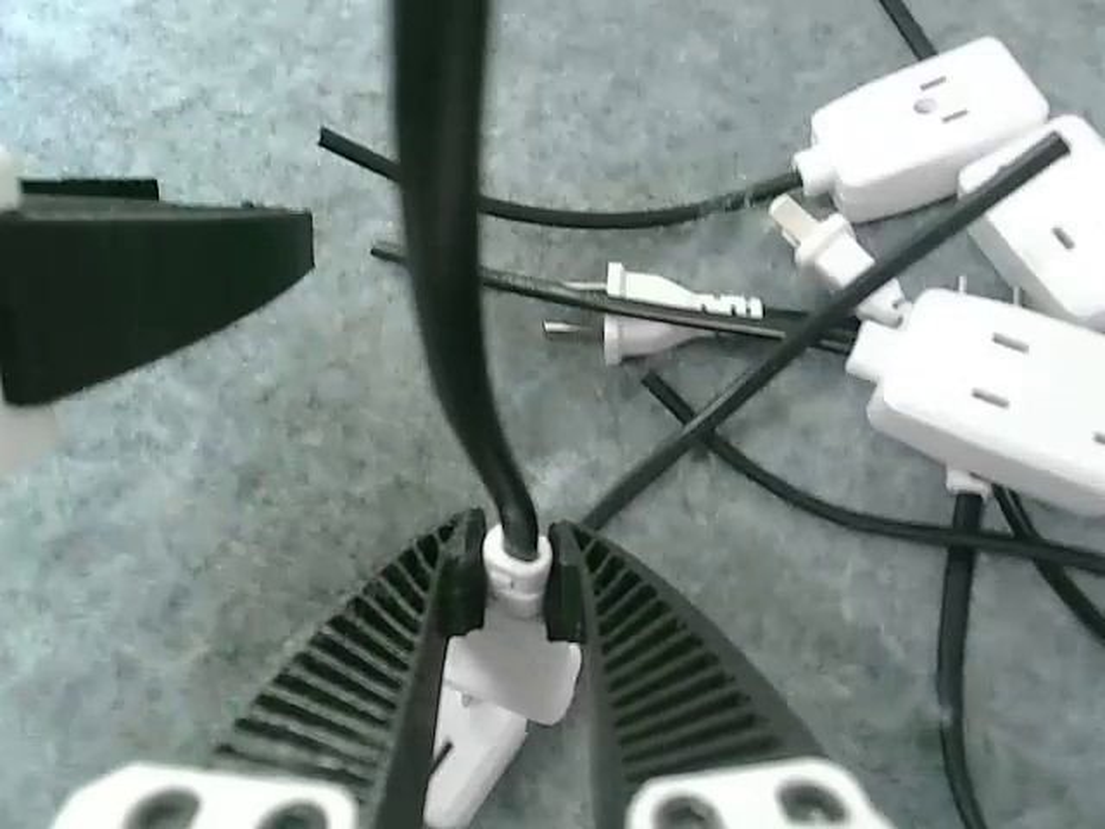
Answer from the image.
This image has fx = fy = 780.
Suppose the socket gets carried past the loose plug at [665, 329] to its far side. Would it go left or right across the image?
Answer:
Left
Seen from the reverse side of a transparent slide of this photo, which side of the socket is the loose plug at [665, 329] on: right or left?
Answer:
Right
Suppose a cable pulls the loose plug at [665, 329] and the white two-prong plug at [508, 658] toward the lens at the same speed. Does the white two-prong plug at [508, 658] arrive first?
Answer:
Yes
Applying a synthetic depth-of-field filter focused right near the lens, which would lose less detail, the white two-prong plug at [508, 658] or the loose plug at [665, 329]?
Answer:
The white two-prong plug
